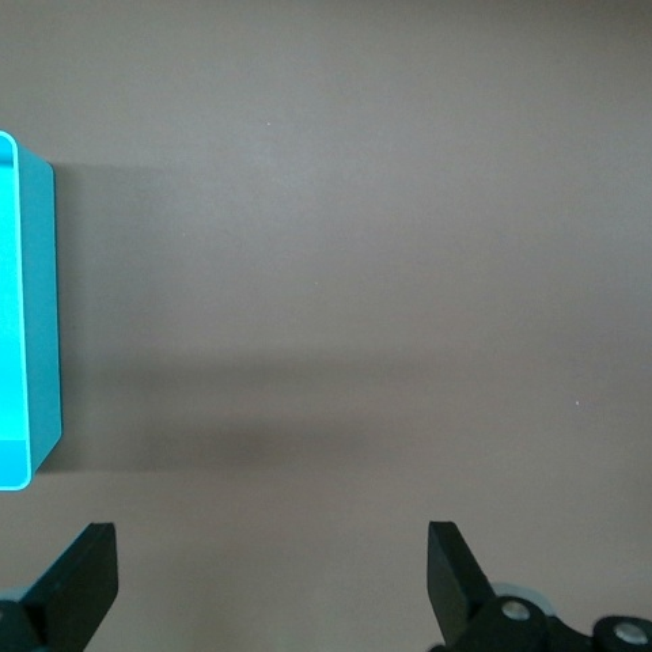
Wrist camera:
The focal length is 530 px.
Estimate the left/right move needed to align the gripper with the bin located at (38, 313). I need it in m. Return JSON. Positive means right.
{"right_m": -0.250}
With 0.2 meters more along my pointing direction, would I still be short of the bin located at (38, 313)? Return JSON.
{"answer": true}
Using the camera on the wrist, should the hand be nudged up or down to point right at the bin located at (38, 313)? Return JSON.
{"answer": "up"}
